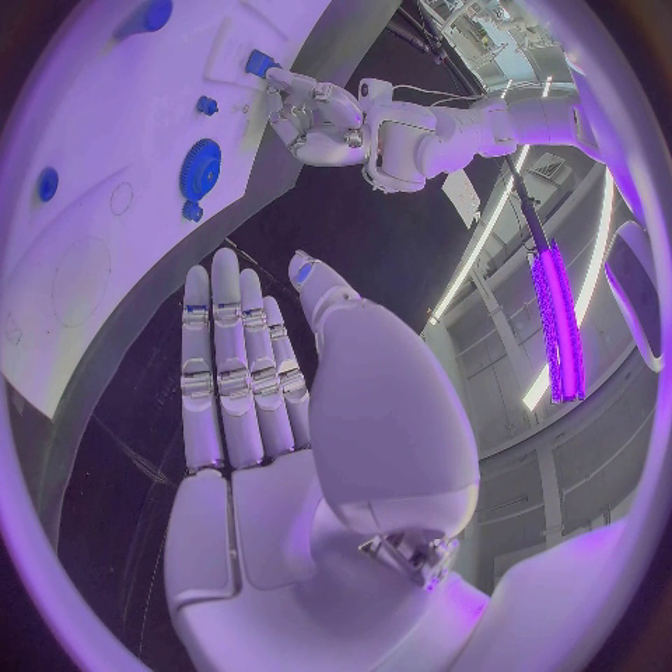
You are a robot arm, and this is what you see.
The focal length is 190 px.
From the lens, the point at (431, 202) is about 0.818 meters away.
Judging by eye, the point at (310, 207) is 0.789 meters from the camera.
The camera's distance to the point at (252, 174) is greater than its distance to the point at (165, 282) by 0.089 meters.
From the lens, the point at (231, 192) is about 0.257 meters away.
